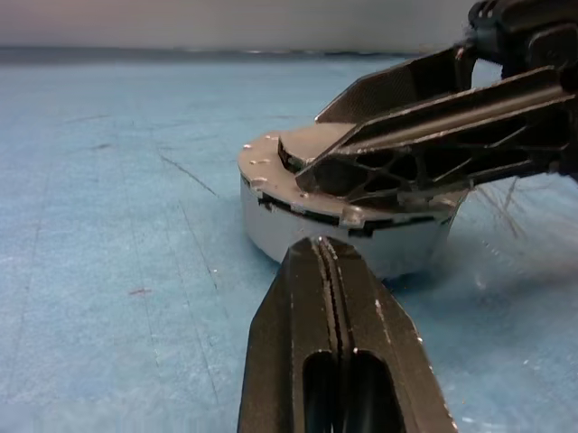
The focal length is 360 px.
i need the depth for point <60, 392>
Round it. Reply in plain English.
Maybe 10 centimetres.
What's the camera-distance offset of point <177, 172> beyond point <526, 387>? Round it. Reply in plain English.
About 10 centimetres.
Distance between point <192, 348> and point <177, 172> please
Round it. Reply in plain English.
Close to 12 centimetres.
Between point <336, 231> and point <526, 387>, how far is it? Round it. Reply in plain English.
About 8 centimetres.
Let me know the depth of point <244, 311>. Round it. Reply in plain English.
It's about 13 centimetres away.
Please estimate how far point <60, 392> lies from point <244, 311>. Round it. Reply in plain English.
They're about 6 centimetres apart.
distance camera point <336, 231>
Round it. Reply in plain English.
12 centimetres from the camera.
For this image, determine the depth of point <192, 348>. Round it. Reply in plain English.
Approximately 12 centimetres.
